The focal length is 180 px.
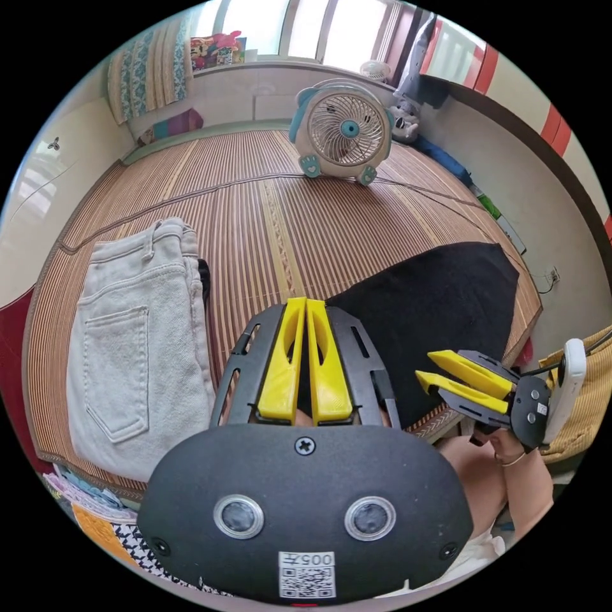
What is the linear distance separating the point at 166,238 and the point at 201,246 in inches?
6.11

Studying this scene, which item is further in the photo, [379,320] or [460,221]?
[460,221]

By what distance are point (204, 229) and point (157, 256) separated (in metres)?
0.210

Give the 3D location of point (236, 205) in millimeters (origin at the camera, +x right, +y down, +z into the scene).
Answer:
(-178, -258, 378)

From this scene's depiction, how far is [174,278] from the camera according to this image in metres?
0.167

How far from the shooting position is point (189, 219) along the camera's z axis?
0.355 metres

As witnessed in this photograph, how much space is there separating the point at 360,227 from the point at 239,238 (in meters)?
0.276

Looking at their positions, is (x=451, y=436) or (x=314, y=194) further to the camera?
(x=314, y=194)

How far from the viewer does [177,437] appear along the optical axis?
0.399 ft

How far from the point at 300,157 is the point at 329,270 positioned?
0.387 metres

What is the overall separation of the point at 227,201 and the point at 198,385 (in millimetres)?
439

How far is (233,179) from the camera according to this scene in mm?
436

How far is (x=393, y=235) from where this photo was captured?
0.403 m

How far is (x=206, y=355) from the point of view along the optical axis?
0.187 m

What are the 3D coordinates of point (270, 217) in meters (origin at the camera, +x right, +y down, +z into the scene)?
(-0.087, -0.212, 0.371)

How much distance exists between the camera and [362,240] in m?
0.377

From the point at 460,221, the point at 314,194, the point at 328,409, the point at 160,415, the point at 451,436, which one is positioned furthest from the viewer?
the point at 460,221

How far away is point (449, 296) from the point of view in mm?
346

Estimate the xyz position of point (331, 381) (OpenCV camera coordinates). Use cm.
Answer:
(0.9, 3.0, 7.4)

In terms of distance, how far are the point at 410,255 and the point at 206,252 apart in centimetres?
45.5

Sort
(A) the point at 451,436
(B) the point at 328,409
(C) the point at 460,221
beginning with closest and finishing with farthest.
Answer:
(B) the point at 328,409 < (A) the point at 451,436 < (C) the point at 460,221

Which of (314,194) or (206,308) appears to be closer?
(206,308)

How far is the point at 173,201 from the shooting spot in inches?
15.25
